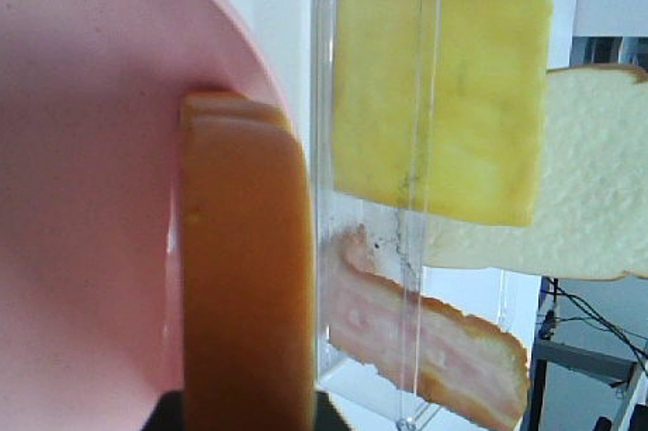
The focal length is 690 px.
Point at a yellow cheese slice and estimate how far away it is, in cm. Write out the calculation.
Location: (474, 163)
Edges: (334, 89), (542, 104)
Apparent size = sqrt((542 - 334)^2 + (104 - 89)^2) = 209 px
Physical size ≈ 7.9 cm
Depth = focal length * physical size / apparent size = 690 * 7.9 / 209 = 26.1 cm
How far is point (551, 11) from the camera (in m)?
0.215
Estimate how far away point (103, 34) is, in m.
0.165
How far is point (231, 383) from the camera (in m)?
0.092
